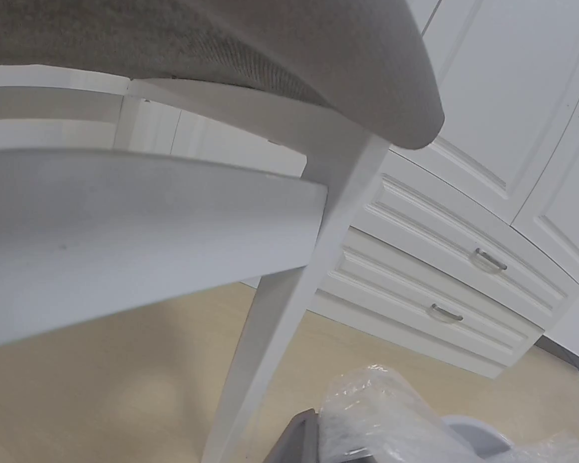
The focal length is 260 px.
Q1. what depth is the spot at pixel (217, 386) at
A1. 0.384 meters.

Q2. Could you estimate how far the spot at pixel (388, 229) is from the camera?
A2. 0.555 meters.

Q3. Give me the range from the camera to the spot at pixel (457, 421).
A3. 0.182 meters.

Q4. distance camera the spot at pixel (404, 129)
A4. 0.076 meters.

